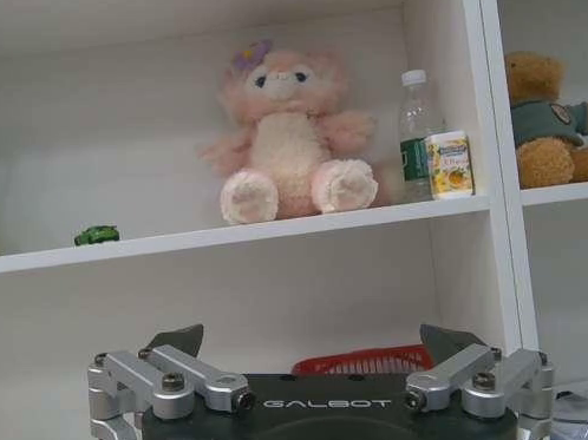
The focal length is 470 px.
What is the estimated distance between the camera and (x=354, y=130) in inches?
25.28

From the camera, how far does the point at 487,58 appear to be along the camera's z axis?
20.97 inches

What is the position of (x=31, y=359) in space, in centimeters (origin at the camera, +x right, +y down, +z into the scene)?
(-43.8, 23.3, 76.1)

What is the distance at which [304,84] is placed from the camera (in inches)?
25.70

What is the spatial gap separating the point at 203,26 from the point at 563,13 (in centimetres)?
59.1

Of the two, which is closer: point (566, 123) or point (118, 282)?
point (566, 123)

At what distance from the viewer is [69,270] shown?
2.497 feet

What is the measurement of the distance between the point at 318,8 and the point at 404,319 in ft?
1.701

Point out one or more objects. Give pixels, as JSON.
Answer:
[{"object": "tiny green toy", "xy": [96, 236]}]

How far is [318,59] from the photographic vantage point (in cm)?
68.4

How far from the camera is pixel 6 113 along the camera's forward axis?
0.760 meters

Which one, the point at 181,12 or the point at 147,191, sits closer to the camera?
the point at 181,12

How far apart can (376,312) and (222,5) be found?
0.531 m

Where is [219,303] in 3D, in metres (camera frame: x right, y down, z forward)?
(-0.124, 0.139, 0.764)

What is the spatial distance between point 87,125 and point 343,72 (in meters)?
0.422

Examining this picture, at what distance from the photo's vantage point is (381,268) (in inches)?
30.25

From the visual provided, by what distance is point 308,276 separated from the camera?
766mm
